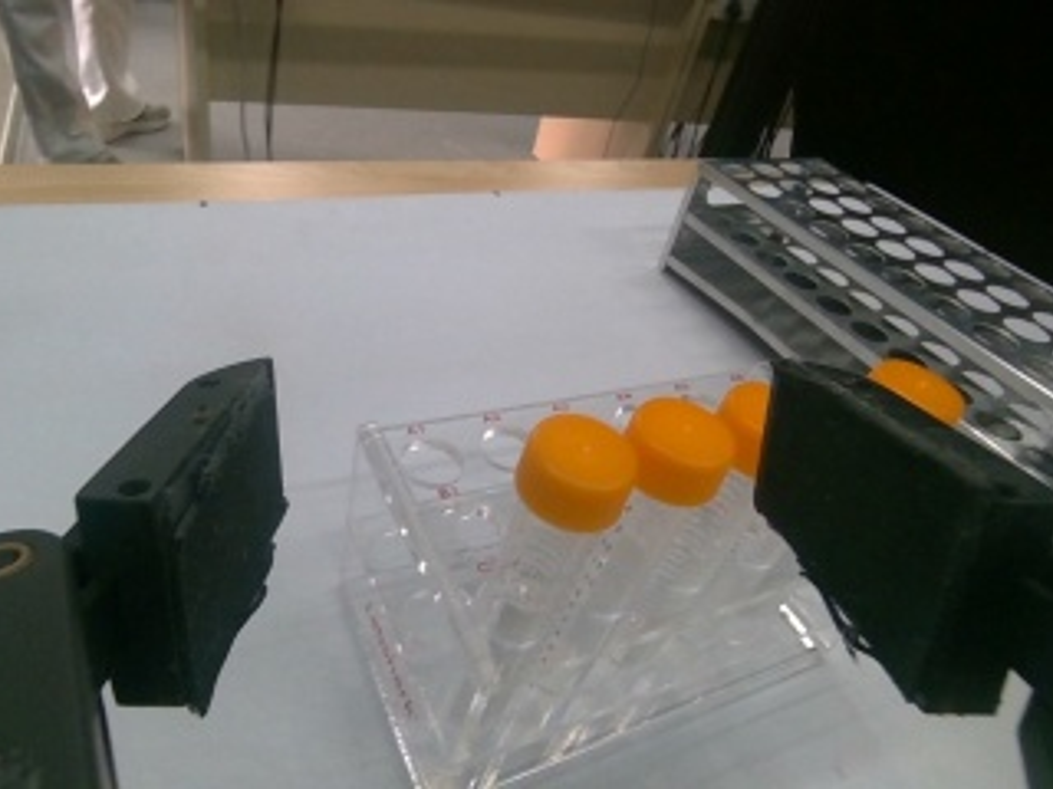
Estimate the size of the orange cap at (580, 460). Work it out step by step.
Physical size ≈ 2.1 cm
Endpoints: (553, 524), (597, 421)
Size in the image = √((597 − 553)² + (524 − 421)²) = 112 px
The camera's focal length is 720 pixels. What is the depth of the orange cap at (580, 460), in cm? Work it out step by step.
Depth = focal length × physical size / size in the image = 720 × 2.1 / 112 = 13.5 cm
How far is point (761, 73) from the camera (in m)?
1.463
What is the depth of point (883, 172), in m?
1.320
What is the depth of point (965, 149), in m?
1.169
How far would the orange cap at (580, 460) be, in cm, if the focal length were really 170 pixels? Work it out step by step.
Depth = focal length × physical size / size in the image = 170 × 2.1 / 112 = 3.2 cm
